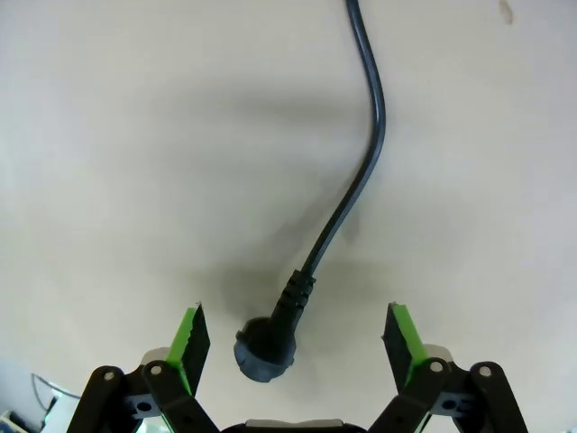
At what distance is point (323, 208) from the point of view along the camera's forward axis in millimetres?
179

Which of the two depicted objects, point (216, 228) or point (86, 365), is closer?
point (216, 228)

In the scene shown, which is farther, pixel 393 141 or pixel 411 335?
pixel 393 141

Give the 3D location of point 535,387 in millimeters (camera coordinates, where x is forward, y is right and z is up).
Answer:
(207, 221, -148)

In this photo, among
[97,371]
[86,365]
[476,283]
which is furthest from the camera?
[86,365]

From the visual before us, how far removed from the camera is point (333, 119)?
16.5 cm

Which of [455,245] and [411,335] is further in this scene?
[455,245]

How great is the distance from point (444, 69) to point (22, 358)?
45.2 centimetres

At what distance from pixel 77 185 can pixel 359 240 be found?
18.6 centimetres

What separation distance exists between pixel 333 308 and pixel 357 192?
7.4cm

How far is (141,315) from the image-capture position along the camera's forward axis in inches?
8.28

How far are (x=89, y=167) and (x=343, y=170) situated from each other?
0.159 metres

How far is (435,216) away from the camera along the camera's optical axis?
0.574 feet

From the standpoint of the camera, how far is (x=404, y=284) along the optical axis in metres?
0.188

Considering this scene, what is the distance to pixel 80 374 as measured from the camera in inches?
9.44

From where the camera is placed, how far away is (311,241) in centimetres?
18.5

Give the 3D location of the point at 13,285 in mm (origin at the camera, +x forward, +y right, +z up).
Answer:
(220, -254, -58)

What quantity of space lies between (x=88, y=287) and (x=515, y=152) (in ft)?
0.988

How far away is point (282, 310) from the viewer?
0.170m

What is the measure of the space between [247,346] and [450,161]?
151 mm

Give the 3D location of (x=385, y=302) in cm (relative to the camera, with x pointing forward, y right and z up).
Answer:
(19.2, 5.9, -4.9)

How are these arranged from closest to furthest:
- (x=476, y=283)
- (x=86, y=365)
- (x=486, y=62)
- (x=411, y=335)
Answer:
1. (x=411, y=335)
2. (x=486, y=62)
3. (x=476, y=283)
4. (x=86, y=365)

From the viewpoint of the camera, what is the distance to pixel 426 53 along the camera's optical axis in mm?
150
